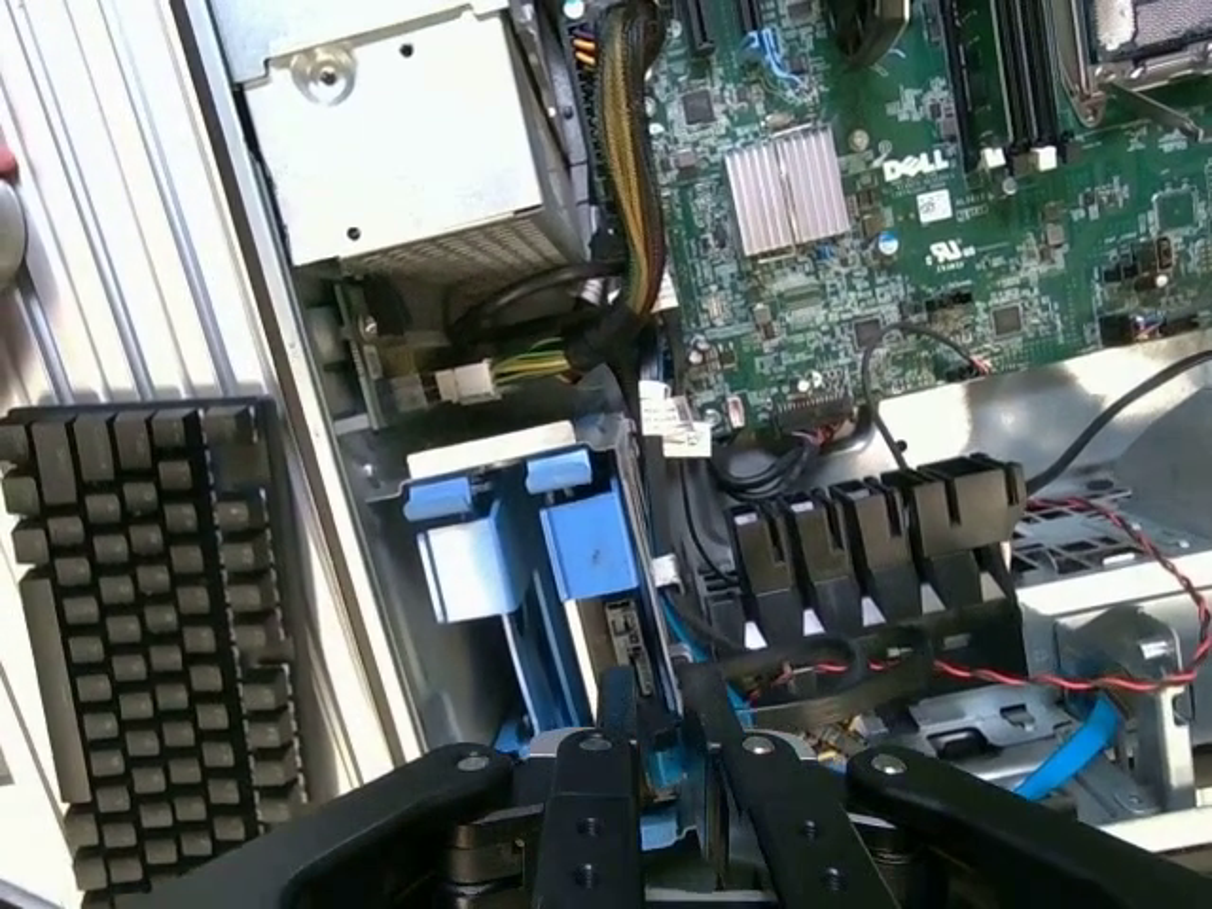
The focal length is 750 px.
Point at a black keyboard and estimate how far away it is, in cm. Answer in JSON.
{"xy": [154, 510], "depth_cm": 33.4}
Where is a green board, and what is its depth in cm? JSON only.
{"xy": [781, 322], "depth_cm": 32.2}
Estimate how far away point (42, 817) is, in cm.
40.7
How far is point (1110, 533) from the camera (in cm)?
28.3
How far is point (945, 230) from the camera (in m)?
0.31
